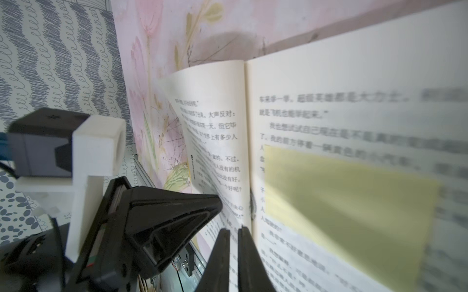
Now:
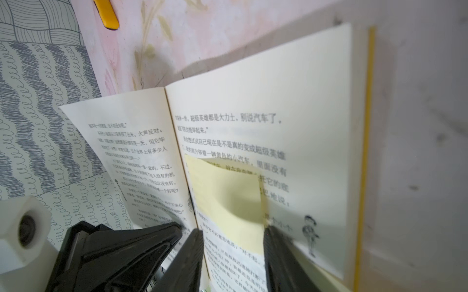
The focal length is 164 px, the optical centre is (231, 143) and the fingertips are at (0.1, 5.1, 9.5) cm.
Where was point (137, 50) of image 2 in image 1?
[192, 12]
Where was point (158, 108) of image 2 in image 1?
[235, 85]
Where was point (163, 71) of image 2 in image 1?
[229, 37]
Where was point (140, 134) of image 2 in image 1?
[210, 116]
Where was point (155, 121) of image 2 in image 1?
[229, 101]
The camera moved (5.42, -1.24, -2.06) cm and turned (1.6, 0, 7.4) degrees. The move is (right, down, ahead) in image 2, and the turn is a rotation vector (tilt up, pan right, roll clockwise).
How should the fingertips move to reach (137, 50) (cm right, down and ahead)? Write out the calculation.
In image 1: (192, 12)
Lens distortion: small
Without the rotation = (192, 12) rotated by (-1.6, 0, -7.4) degrees = (177, 25)
Disparity in x = 177 - 137 = 40 px
Pixels from centre = 177 - 231 = -54 px
Depth = (focal length * move right - pixels from centre * move ahead) / disparity = (164 * 5.42 - (-54) * (-2.06)) / 40 = (888.88 - 111.24) / 40 = 777.64 / 40 = 19.4 cm
Right of the camera ≈ -11.1 cm
Down from the camera ≈ -10.2 cm
Offset = (right, down, depth) - fingertips = (-11.1, -10.2, 19.4) - (0.1, 5.1, 9.5) = (-11.2, -15.3, 9.9) cm
Would the fingertips close on that exact spot? no
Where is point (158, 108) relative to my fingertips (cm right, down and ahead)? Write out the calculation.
In image 1: (235, 85)
Lens distortion: small
Without the rotation = (235, 85) rotated by (-1.6, 0, -7.4) degrees = (228, 90)
Disparity in x = 228 - 158 = 70 px
Pixels from centre = 228 - 231 = -3 px
Depth = (focal length * move right - pixels from centre * move ahead) / disparity = (164 * 5.42 - (-3) * (-2.06)) / 70 = (888.88 - 6.18) / 70 = 882.7 / 70 = 12.6 cm
Right of the camera ≈ -5.6 cm
Down from the camera ≈ -2.5 cm
Offset = (right, down, depth) - fingertips = (-5.6, -2.5, 12.6) - (0.1, 5.1, 9.5) = (-5.7, -7.6, 3.1) cm
Would the fingertips close on that exact spot? no
